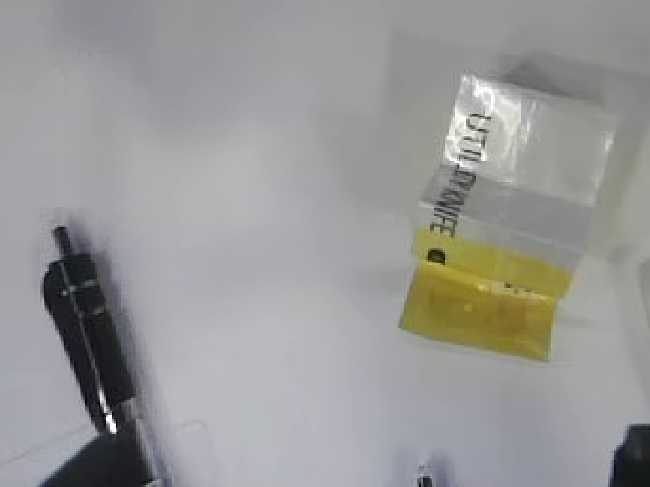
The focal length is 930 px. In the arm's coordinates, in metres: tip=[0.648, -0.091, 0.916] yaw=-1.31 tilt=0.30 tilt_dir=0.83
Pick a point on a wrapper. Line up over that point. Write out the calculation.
Wrapper: pixel (505, 230)
Spot straight below the gripper: (436, 281)
Error right in the image ≈ 0.017 m
Error up in the image ≈ 0.017 m
Image right, in the arm's axes = (cos(yaw), sin(yaw)) = (cos(-1.31), sin(-1.31)) = (0.258, -0.966)
Image up, in the arm's axes = (-sin(yaw), cos(yaw)) = (0.966, 0.258)
Move = error right × image right + error up × image up = 0.017 × (0.258, -0.966) + 0.017 × (0.966, 0.258) = (0.021, -0.012) m
Target = tip + move = (0.648, -0.091) + (0.021, -0.012) = (0.669, -0.103) m
Distance to move = √(0.021² + (-0.012)²) = 0.024 m
Already lined up (within 0.02 m)? 0.024 ≥ 0.02, so no
